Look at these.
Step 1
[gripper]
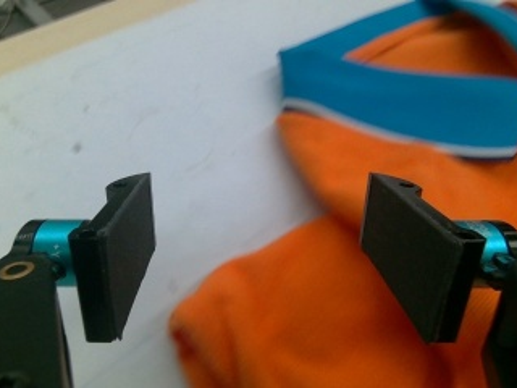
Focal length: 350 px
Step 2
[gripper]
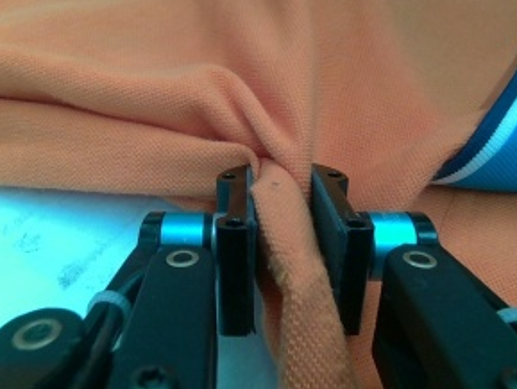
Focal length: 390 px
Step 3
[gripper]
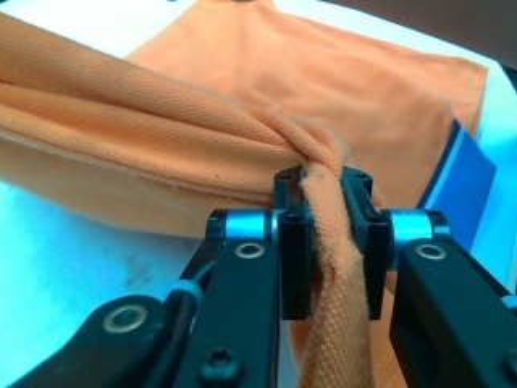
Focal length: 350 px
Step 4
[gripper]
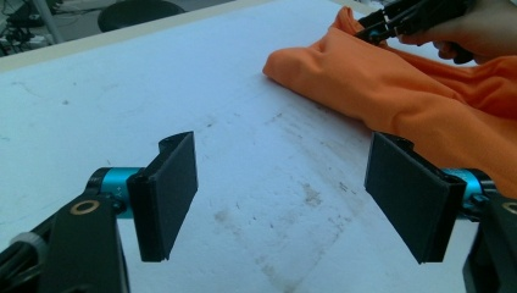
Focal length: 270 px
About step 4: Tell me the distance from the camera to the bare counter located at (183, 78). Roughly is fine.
32 centimeters
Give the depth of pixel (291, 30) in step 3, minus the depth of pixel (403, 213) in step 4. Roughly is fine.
25 centimeters
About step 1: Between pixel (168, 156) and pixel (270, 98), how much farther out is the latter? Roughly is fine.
3 centimeters
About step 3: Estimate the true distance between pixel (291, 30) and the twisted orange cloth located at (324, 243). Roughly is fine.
31 centimeters
